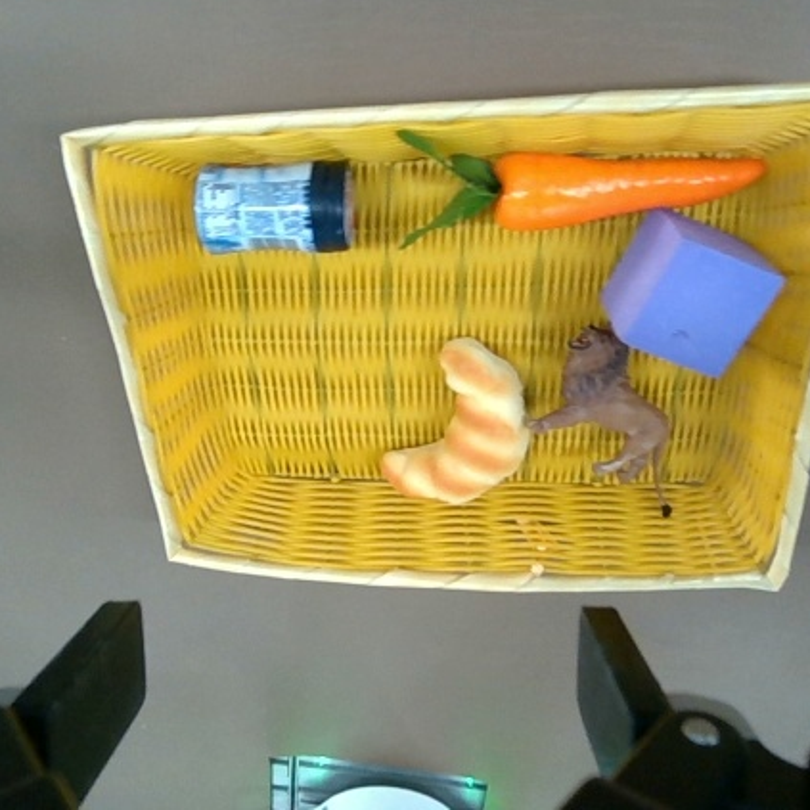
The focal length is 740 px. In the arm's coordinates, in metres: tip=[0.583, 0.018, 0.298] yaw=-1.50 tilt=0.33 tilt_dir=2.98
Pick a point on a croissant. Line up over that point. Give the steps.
Croissant: pixel (483, 447)
Going straight down, the gripper lands at: (433, 240)
Gap right in the picture ≈ 0.032 m
Gap up in the picture ≈ -0.118 m
Picture right, in the arm's axes = (cos(yaw), sin(yaw)) = (cos(-1.50), sin(-1.50)) = (0.071, -0.997)
Picture up, in the arm's axes = (-sin(yaw), cos(yaw)) = (0.997, 0.071)
Move = gap right × picture right + gap up × picture up = 0.032 × (0.071, -0.997) + (-0.118) × (0.997, 0.071) = (-0.115, -0.040) m
Target = tip + move = (0.583, 0.018) + (-0.115, -0.040) = (0.468, -0.022) m
Distance to move = √((-0.115)² + (-0.040)²) = 0.122 m
Lined up already (within 0.02 m)? 0.122 ≥ 0.02, so no
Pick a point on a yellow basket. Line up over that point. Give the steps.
Yellow basket: pixel (280, 368)
Going straight down, the gripper lands at: (433, 240)
Gap right in the picture ≈ -0.099 m
Gap up in the picture ≈ -0.087 m
Picture right, in the arm's axes = (cos(yaw), sin(yaw)) = (cos(-1.50), sin(-1.50)) = (0.071, -0.997)
Picture up, in the arm's axes = (-sin(yaw), cos(yaw)) = (0.997, 0.071)
Move = gap right × picture right + gap up × picture up = -0.099 × (0.071, -0.997) + (-0.087) × (0.997, 0.071) = (-0.094, 0.093) m
Target = tip + move = (0.583, 0.018) + (-0.094, 0.093) = (0.489, 0.111) m
Distance to move = √((-0.094)² + 0.093²) = 0.132 m
Lined up already (within 0.02 m)? 0.132 ≥ 0.02, so no
